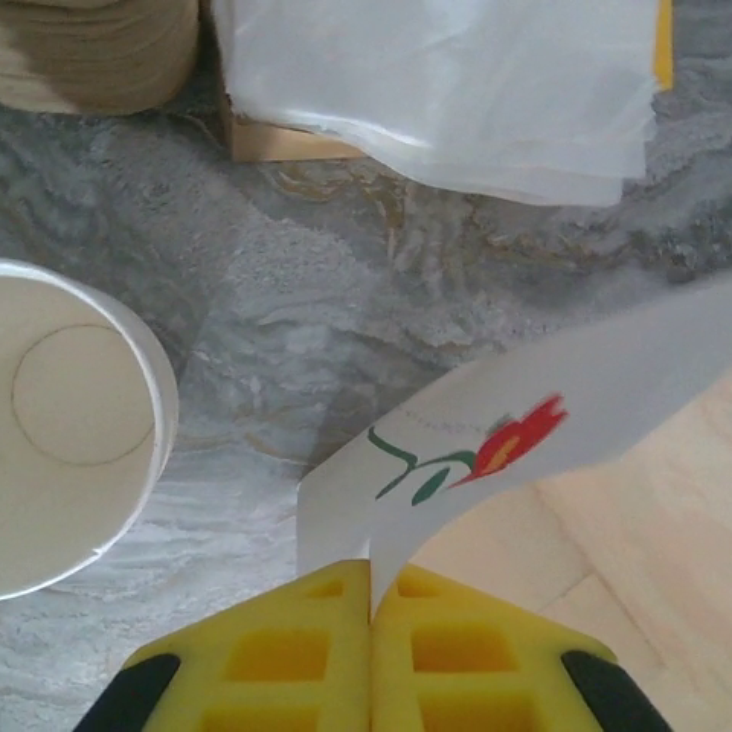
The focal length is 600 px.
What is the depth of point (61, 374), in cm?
25.5
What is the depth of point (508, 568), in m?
0.324
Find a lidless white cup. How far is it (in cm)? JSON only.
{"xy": [20, 395], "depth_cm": 25.1}
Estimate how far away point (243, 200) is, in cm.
31.8
